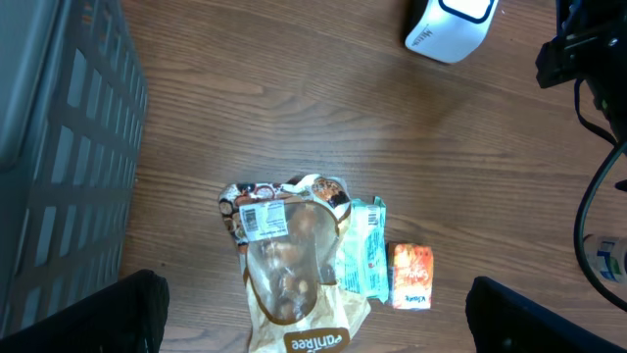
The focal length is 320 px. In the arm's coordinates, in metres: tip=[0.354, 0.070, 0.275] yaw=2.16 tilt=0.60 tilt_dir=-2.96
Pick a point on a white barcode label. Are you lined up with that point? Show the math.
White barcode label: at (262, 216)
Where the gripper would land if it went straight down: (252, 230)
Offset right in the image ≈ 0.010 m
Offset up in the image ≈ 0.015 m
Image right, in the arm's axes = (cos(yaw), sin(yaw)) = (cos(2.16), sin(2.16)) = (-0.556, 0.831)
Image up, in the arm's axes = (-sin(yaw), cos(yaw)) = (-0.831, -0.556)
Move = offset right × image right + offset up × image up = 0.010 × (-0.556, 0.831) + 0.015 × (-0.831, -0.556) = (-0.018, 0.000) m
Goal = tip + move = (0.354, 0.070) + (-0.018, 0.000) = (0.336, 0.070) m
Distance to move = √((-0.018)² + 0.000²) = 0.018 m
Lined up (within 0.02 m)? 0.018 < 0.02, so yes
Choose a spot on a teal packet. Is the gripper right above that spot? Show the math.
Teal packet: at (360, 258)
Where the gripper would land if it went straight down: (252, 230)
Offset right in the image ≈ 0.126 m
Offset up in the image ≈ -0.035 m
Image right, in the arm's axes = (cos(yaw), sin(yaw)) = (cos(2.16), sin(2.16)) = (-0.556, 0.831)
Image up, in the arm's axes = (-sin(yaw), cos(yaw)) = (-0.831, -0.556)
Move = offset right × image right + offset up × image up = 0.126 × (-0.556, 0.831) + (-0.035) × (-0.831, -0.556) = (-0.041, 0.124) m
Goal = tip + move = (0.354, 0.070) + (-0.041, 0.124) = (0.313, 0.194) m
Distance to move = √((-0.041)² + 0.124²) = 0.131 m
Lined up (within 0.02 m)? 0.131 ≥ 0.02, so no
